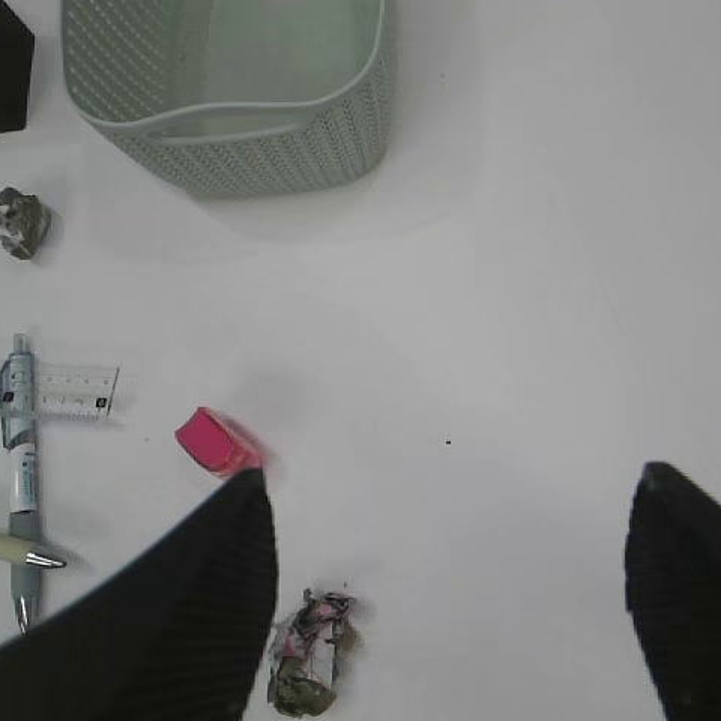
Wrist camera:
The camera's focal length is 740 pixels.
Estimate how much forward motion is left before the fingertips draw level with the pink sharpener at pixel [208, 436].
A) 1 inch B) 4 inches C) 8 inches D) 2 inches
C)

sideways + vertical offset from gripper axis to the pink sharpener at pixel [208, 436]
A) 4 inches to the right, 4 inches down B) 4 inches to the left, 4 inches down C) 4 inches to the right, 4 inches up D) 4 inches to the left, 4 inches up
B)

